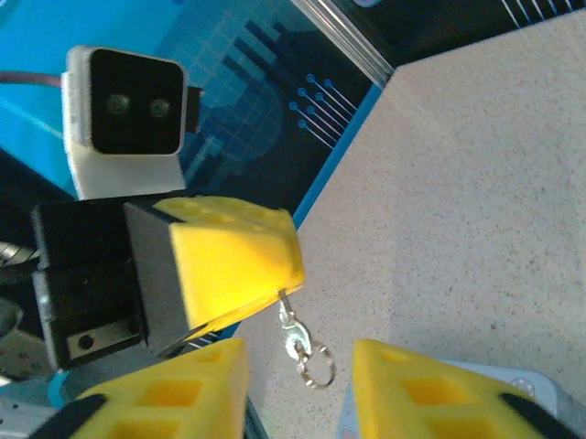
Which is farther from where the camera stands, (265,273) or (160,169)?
(160,169)

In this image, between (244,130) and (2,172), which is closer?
(2,172)

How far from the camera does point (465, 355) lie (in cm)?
34.8

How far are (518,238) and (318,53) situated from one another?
60.0 centimetres

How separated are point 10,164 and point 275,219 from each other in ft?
0.523

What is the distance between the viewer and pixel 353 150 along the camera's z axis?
0.739 metres

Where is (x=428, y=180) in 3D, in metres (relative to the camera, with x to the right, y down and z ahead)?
(0.194, -0.062, 0.519)

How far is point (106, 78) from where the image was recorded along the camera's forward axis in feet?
0.476

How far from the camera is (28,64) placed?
58.1cm

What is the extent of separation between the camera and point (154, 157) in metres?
0.173

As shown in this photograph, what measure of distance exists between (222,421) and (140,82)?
0.140 meters

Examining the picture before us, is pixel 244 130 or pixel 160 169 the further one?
pixel 244 130

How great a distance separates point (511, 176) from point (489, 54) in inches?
10.39

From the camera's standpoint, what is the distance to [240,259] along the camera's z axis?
0.357 feet

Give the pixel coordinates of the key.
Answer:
(296,338)

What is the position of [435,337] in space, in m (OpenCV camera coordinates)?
(0.152, 0.123, 0.383)

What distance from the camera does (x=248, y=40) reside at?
722 mm

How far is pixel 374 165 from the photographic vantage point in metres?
0.649
